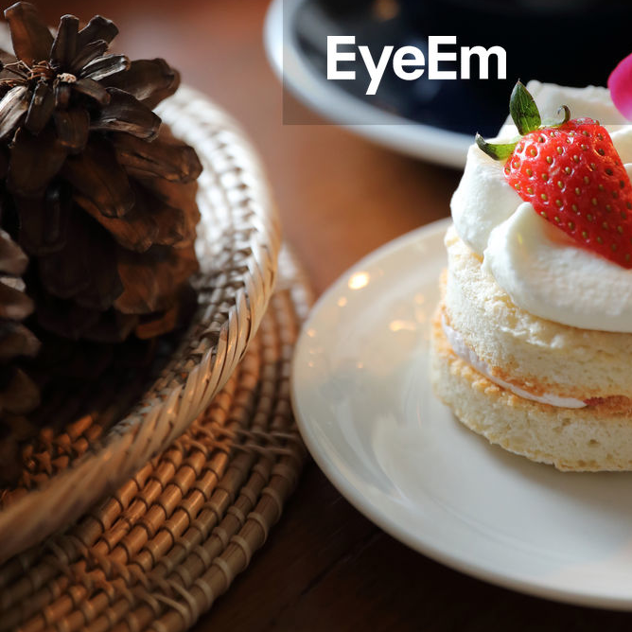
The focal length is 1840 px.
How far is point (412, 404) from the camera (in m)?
0.364
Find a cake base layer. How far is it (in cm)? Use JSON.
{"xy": [591, 422], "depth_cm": 34.2}
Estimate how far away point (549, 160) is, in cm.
34.5
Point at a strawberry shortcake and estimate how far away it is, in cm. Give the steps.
Pixel: (595, 286)
Edge pixels: (581, 89), (609, 467)
Apparent size = √((609 − 581)² + (467 − 89)²) = 379 px
Physical size ≈ 7.1 cm
Distance = focal length × physical size / apparent size = 1840 × 7.1 / 379 = 34.5 cm
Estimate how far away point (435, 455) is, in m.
0.351
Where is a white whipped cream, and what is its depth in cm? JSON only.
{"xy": [577, 268], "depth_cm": 33.8}
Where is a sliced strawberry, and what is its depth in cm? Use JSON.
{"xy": [581, 188], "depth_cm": 33.9}
